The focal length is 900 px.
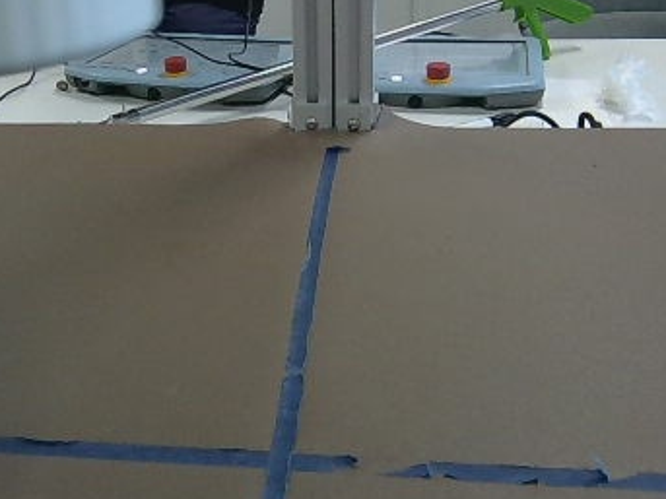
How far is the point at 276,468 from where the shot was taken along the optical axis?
1.189 feet

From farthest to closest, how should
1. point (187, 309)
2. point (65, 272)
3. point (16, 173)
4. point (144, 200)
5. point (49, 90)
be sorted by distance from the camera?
point (49, 90)
point (16, 173)
point (144, 200)
point (65, 272)
point (187, 309)

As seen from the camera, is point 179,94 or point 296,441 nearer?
point 296,441

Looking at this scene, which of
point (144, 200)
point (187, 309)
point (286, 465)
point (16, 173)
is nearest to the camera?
point (286, 465)

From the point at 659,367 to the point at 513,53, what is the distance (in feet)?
2.669

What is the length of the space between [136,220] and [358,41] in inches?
8.45

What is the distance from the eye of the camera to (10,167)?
0.650 meters

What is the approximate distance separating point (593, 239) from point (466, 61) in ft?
2.160

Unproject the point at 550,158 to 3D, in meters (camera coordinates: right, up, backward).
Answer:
(0.156, 0.066, -0.655)

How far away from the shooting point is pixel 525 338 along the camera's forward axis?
44.6 cm

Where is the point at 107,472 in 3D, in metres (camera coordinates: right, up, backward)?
(-0.090, -0.088, -0.359)

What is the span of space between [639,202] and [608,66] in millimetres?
676

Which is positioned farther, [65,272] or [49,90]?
[49,90]

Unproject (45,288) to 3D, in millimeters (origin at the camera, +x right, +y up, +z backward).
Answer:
(-159, -22, -492)

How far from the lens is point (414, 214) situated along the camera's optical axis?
572 millimetres

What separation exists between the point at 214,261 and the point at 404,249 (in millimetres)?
111

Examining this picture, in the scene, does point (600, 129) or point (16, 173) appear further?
point (600, 129)

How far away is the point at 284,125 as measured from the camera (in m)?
0.707

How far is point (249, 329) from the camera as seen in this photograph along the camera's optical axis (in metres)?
0.453

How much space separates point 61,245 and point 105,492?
0.224 metres

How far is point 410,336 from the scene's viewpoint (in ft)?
1.468

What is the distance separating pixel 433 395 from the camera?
406 millimetres

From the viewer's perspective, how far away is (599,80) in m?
1.153
